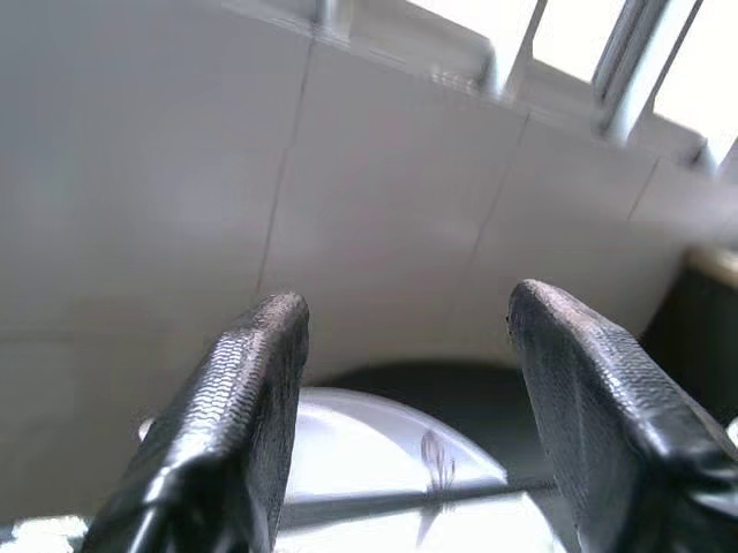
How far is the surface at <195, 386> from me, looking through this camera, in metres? 0.064
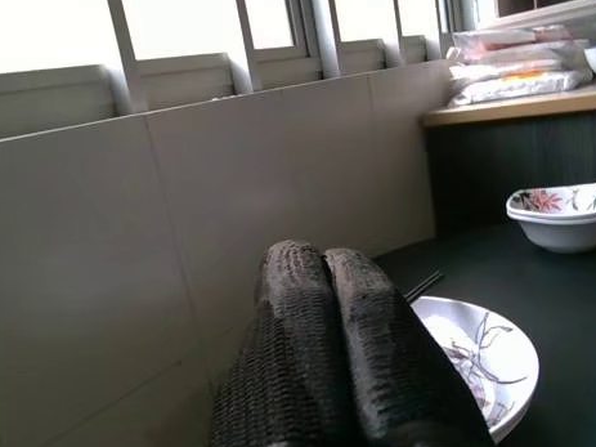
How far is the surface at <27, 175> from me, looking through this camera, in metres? 0.380
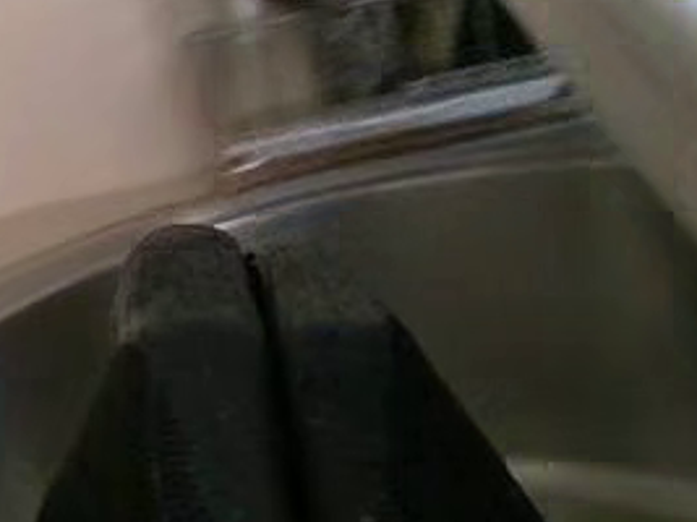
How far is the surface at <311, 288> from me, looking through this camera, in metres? 0.083
